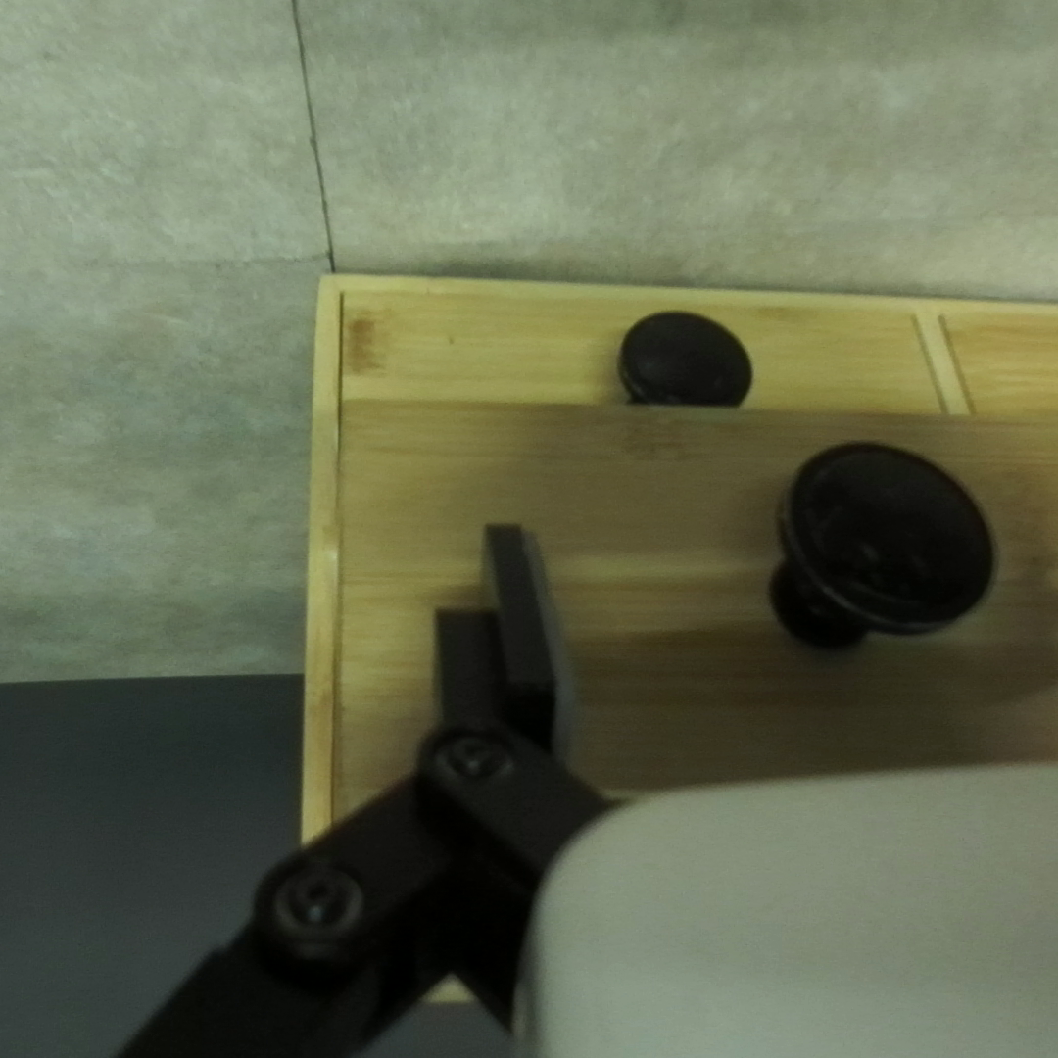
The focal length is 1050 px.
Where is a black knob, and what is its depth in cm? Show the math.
Location: (686, 365)
Edges: (619, 356), (750, 360)
Span in the image = sqrt((750 - 619)^2 + (360 - 356)^2) = 131 px
Physical span: about 3.1 cm
Depth = focal length * physical span / span in the image = 1050 * 3.1 / 131 = 24.8 cm
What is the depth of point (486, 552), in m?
0.139
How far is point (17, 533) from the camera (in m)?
0.406
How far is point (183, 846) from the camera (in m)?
0.542
